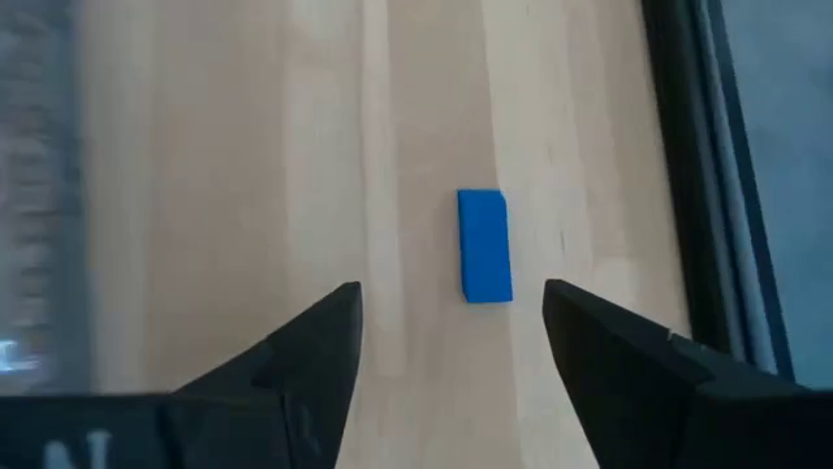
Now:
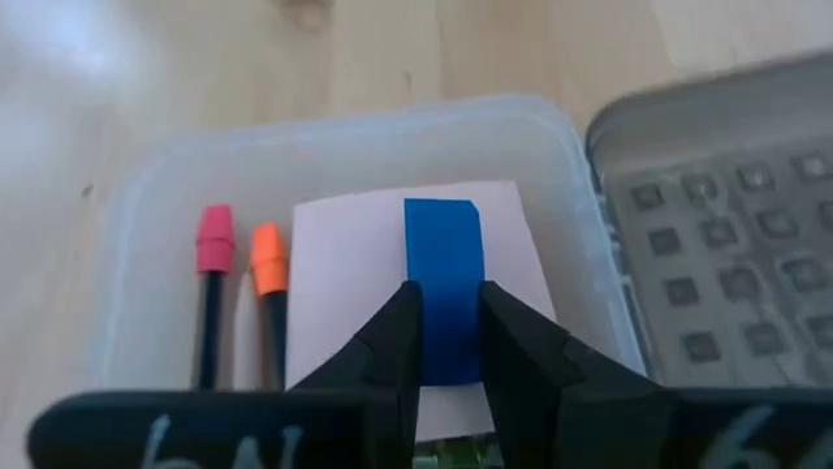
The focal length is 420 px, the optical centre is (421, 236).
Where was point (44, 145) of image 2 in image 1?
out of view
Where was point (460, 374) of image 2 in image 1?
moved
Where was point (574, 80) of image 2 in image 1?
out of view
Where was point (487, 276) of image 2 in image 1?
moved
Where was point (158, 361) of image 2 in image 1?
out of view
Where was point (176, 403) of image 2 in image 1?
on the gripper
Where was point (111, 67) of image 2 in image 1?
out of view
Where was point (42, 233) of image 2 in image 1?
out of view
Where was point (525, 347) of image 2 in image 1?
on the gripper
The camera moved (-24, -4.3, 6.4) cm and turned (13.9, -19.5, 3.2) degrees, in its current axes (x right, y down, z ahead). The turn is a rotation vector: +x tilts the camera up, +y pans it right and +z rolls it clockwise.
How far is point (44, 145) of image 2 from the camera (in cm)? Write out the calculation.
Match in image 1: out of view, so can't triangulate
Estimated depth ≈ 16.7 cm
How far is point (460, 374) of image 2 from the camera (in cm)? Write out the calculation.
Match in image 1: it moved, so can't triangulate
Estimated depth ≈ 9.3 cm
